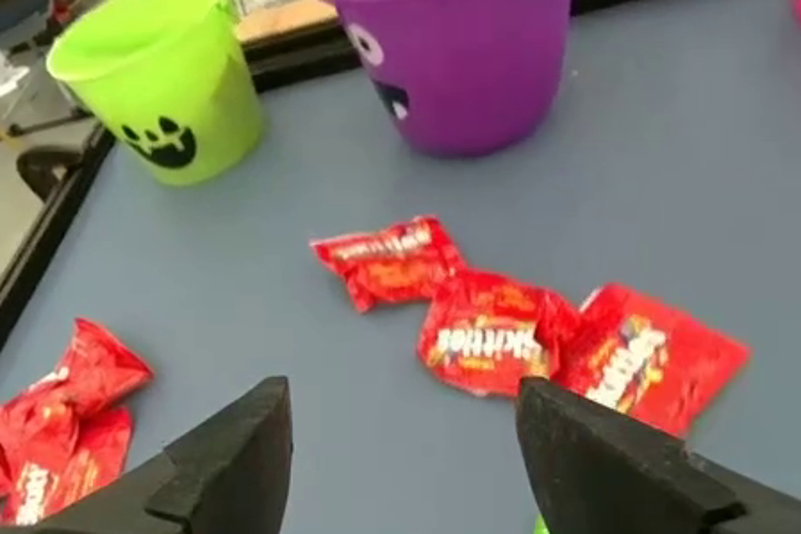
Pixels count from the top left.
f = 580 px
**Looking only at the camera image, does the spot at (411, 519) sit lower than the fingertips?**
Yes.

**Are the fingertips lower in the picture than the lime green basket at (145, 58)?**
Yes.

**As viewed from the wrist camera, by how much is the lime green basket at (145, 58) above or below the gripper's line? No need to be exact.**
Should be 9 cm up.

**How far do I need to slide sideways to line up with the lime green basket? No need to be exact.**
From here, 15 cm left.

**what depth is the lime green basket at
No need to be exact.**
The camera is 39 cm from the lime green basket.

